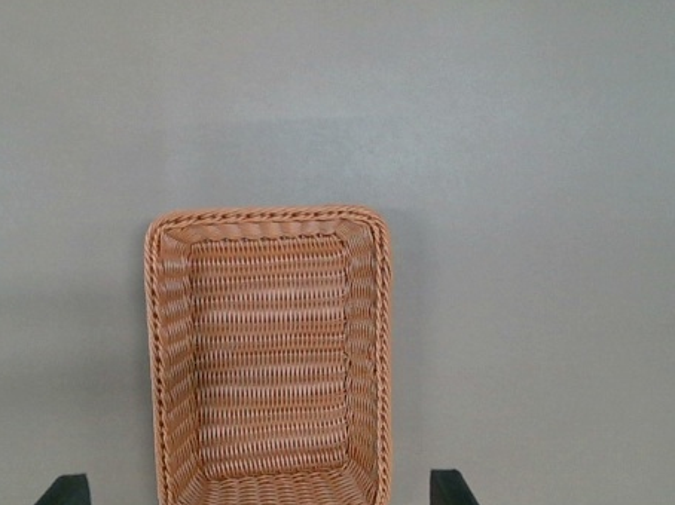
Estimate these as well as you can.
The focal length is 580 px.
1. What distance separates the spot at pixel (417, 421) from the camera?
65.9 cm, roughly.
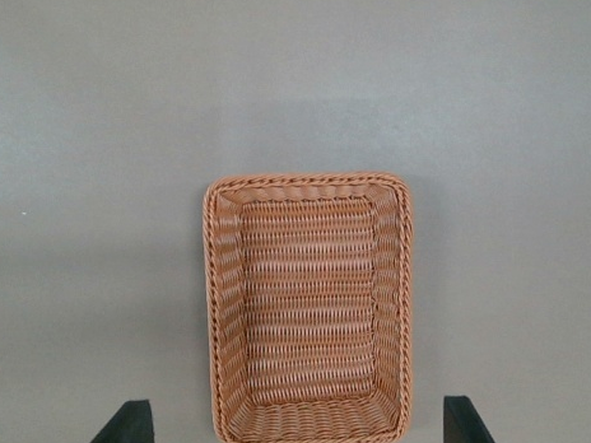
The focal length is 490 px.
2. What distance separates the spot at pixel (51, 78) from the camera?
62.3 cm, roughly.
